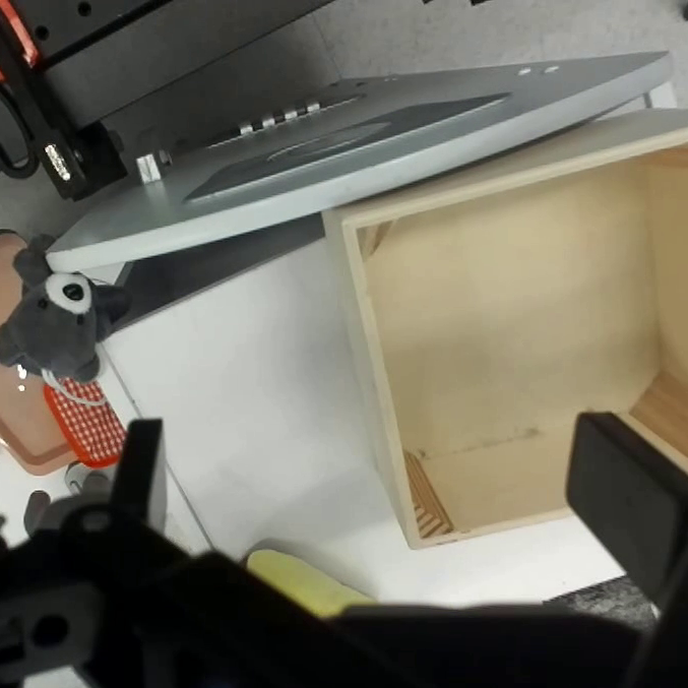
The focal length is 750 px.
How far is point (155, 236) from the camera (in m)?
0.267
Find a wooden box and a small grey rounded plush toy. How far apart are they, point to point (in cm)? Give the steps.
Wooden box: pixel (547, 267), depth ≈ 30.6 cm
Small grey rounded plush toy: pixel (68, 311), depth ≈ 29.6 cm
Difference in the image plane ≈ 19.5 cm
Depth difference = 30.6 − 29.6 = 1.0 cm
Straight-line distance = √(difference in the image plane² + depth difference²) = √(19.5² + 1.0²) = 19.5 cm
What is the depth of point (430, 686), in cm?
7.6
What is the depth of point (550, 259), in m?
0.305
